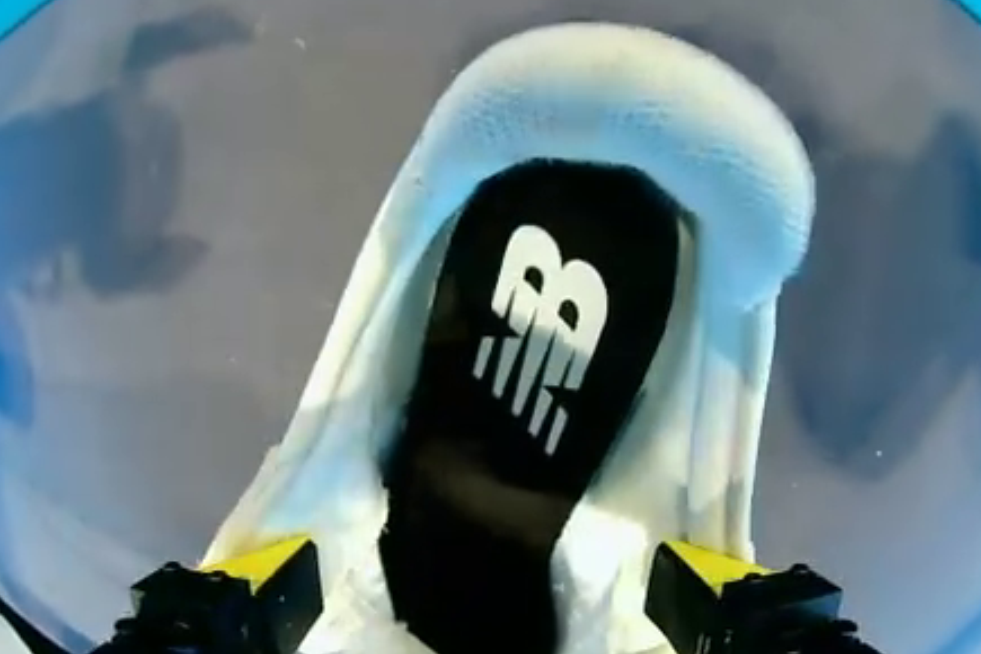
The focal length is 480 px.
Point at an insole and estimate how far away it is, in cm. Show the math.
Position in the image: (492, 467)
Edge pixels: (416, 384), (612, 446)
Size in the image = √((612 - 416)² + (446 - 384)²) = 206 px
True size ≈ 5.6 cm
Distance from the camera = focal length × true size / size in the image = 480 × 5.6 / 206 = 13.0 cm
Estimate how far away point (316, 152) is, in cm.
15.0
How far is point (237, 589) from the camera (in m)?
0.07
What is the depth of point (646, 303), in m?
0.11
